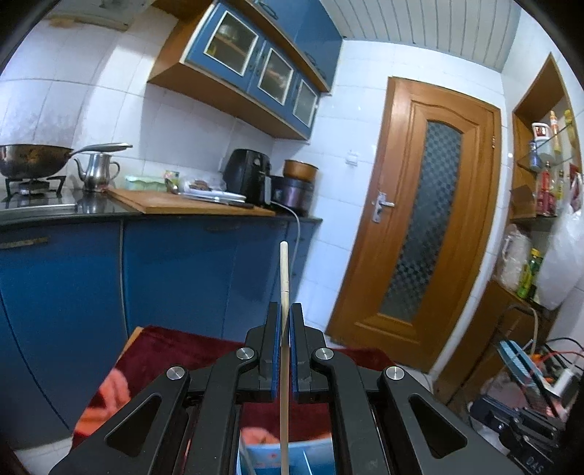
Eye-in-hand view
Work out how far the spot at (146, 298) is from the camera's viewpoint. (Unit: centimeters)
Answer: 56.9 centimeters
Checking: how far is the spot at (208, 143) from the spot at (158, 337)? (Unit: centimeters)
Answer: 111.3 centimeters
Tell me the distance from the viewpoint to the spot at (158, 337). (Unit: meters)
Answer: 0.350 meters
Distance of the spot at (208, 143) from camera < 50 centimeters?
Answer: No
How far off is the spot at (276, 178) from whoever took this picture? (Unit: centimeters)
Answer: 134.6 centimeters
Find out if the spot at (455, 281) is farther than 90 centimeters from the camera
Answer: Yes
